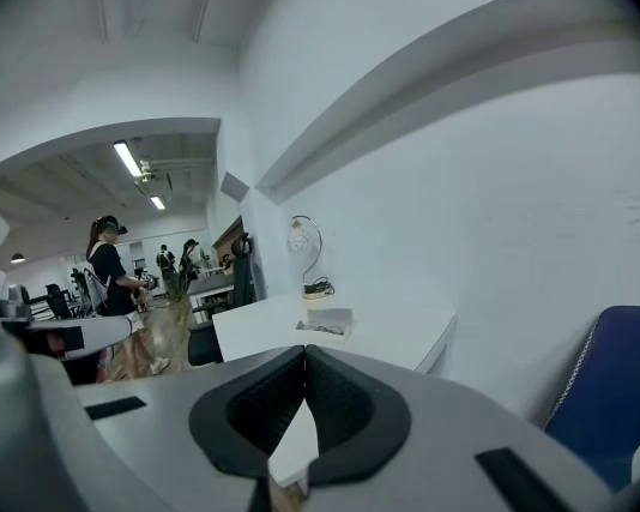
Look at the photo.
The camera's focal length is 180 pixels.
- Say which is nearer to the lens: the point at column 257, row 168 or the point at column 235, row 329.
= point at column 235, row 329
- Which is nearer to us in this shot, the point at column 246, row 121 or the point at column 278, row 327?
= point at column 278, row 327
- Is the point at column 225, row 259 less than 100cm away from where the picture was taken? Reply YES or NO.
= NO
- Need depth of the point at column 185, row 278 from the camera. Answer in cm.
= 270.7
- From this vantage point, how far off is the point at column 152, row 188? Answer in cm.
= 291.6
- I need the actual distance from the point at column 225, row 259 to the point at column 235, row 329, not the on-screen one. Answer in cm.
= 291.2
